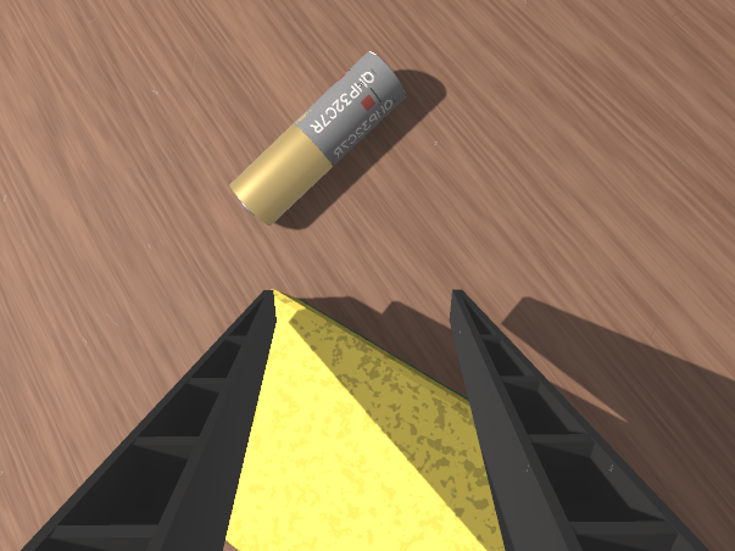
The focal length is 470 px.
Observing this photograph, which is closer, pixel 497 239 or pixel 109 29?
pixel 497 239

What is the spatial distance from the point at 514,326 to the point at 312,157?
0.299 feet

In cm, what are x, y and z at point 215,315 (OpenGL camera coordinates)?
(-6.0, -1.6, -18.5)

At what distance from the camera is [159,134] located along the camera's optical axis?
0.205m

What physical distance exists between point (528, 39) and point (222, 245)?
0.140 metres

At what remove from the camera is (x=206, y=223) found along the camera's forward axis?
0.632 ft

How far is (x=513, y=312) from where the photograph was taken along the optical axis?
161mm

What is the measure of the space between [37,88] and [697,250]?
284mm

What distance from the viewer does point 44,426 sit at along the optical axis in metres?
0.193

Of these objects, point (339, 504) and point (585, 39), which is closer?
point (339, 504)

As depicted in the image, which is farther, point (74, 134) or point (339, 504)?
point (74, 134)

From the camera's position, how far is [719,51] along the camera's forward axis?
0.530 ft

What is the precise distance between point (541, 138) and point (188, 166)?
14.1 centimetres

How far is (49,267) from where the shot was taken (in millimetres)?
206

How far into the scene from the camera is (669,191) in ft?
0.516

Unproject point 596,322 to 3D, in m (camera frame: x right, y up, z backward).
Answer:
(0.075, -0.015, -0.155)

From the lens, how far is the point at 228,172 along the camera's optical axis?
19.4 cm
